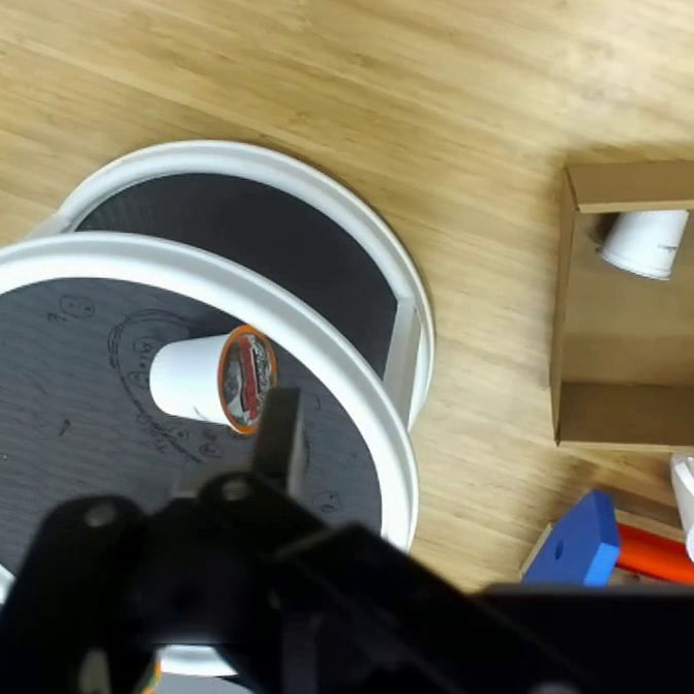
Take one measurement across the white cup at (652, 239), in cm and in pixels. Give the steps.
True size ≈ 3.9 cm
Edges: (612, 227), (676, 247)
Size in pixels = √((676 - 612)² + (247 - 227)²) = 67 px
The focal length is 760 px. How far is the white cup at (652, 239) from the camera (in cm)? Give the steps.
Depth = focal length × true size / size in pixels = 760 × 3.9 / 67 = 44.2 cm
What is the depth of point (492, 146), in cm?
48.0
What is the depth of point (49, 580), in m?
0.094
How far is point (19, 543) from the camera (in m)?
0.472
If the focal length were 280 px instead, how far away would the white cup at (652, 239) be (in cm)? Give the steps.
Depth = focal length × true size / size in pixels = 280 × 3.9 / 67 = 16.3 cm
